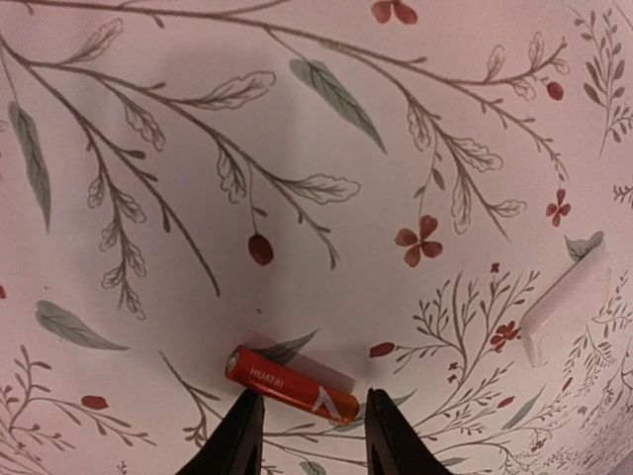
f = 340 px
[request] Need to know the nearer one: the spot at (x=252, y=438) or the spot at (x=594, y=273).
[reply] spot at (x=252, y=438)
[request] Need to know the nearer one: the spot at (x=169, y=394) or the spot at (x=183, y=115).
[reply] spot at (x=183, y=115)
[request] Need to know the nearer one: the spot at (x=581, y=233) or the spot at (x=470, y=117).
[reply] spot at (x=470, y=117)
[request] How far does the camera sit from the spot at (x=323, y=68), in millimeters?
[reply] 69
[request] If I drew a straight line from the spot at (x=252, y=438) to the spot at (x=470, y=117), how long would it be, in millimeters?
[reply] 102
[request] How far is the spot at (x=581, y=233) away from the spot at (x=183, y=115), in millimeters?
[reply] 134
